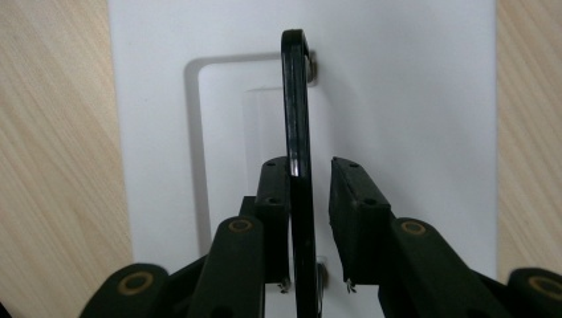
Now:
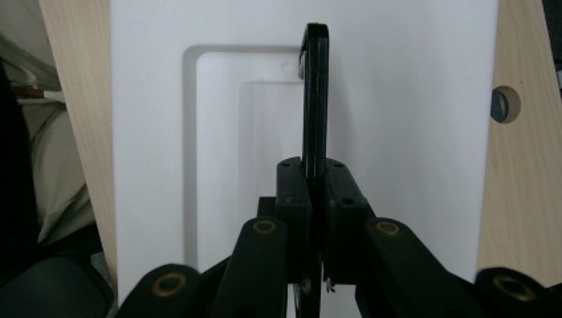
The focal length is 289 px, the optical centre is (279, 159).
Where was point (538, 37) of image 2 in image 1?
out of view
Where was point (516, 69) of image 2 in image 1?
out of view
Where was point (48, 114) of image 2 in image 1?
out of view
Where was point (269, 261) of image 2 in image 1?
on the gripper
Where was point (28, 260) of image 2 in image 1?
out of view
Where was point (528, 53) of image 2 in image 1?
out of view
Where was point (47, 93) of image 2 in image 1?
out of view
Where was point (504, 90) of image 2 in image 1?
out of view
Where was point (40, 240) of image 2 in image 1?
out of view
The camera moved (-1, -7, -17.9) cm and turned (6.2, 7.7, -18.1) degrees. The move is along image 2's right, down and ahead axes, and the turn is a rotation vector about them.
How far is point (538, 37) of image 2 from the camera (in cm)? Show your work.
In image 1: out of view, so can't triangulate
Depth ≈ 38.0 cm
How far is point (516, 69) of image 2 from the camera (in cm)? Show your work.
In image 1: out of view, so can't triangulate
Depth ≈ 37.6 cm
